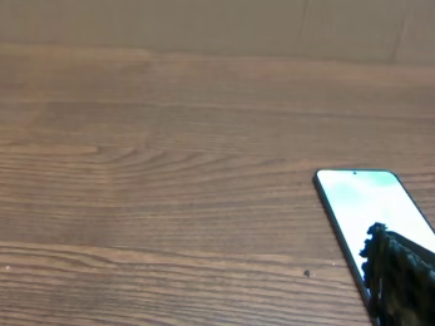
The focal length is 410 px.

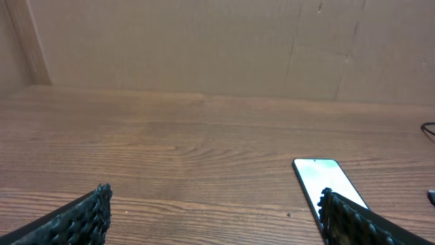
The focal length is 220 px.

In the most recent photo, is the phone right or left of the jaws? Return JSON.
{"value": "right"}
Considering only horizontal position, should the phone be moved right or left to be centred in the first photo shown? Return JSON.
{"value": "left"}
